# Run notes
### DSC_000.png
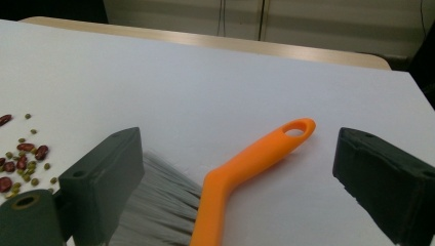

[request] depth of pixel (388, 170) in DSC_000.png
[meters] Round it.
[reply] 0.07
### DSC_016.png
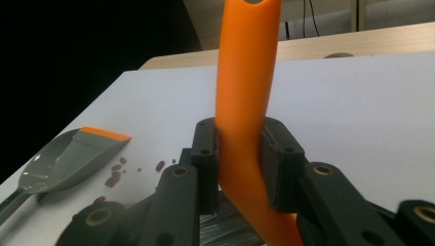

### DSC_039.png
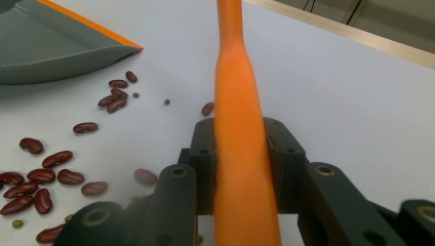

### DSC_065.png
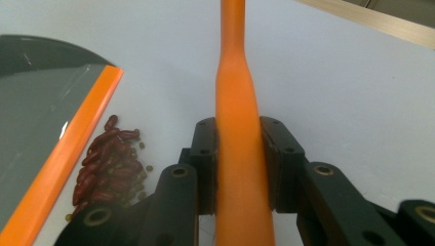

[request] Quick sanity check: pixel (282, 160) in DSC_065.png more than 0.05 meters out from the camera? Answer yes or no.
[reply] yes
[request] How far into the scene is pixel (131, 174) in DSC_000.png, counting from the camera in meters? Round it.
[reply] 0.08
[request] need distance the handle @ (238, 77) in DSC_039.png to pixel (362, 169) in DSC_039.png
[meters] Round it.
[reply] 0.14
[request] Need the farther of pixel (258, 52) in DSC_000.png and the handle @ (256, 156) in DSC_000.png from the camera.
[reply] pixel (258, 52) in DSC_000.png
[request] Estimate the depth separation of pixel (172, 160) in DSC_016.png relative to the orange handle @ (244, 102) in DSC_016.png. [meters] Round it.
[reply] 0.22
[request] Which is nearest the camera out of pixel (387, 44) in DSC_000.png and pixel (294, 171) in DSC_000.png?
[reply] pixel (294, 171) in DSC_000.png
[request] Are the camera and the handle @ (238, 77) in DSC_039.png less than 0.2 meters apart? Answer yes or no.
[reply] yes
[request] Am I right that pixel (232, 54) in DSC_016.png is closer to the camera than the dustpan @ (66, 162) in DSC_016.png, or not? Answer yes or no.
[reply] yes
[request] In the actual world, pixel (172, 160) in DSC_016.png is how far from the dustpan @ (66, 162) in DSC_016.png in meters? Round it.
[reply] 0.25
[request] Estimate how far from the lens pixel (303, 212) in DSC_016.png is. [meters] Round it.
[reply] 0.07
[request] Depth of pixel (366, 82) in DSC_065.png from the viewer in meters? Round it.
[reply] 0.23
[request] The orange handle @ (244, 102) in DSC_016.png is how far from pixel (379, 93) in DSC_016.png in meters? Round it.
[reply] 0.24
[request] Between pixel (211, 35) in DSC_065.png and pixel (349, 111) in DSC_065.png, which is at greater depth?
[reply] pixel (211, 35) in DSC_065.png
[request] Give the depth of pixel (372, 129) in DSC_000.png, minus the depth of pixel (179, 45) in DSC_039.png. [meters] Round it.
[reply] -0.04
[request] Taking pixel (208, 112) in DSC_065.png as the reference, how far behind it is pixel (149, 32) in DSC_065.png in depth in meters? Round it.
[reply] 0.07
